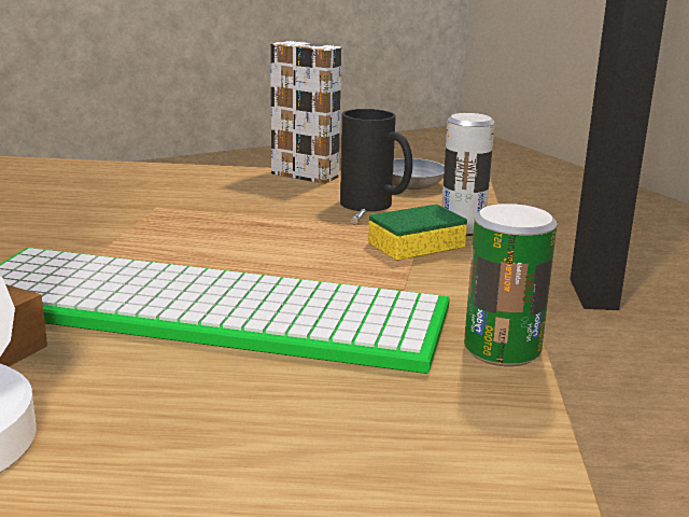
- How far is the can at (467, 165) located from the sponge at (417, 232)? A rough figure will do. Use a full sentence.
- The real-world distance between the can at (467, 165) and the sponge at (417, 232) is approximately 0.11 m.
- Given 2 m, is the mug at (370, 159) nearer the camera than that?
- Yes
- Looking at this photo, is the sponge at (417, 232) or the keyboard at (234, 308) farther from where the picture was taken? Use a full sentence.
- Between the sponge at (417, 232) and the keyboard at (234, 308), the one lying at greater depth is the sponge.
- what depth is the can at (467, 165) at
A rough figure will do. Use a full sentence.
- Seen from the camera, the can at (467, 165) lies at a depth of 0.96 m.
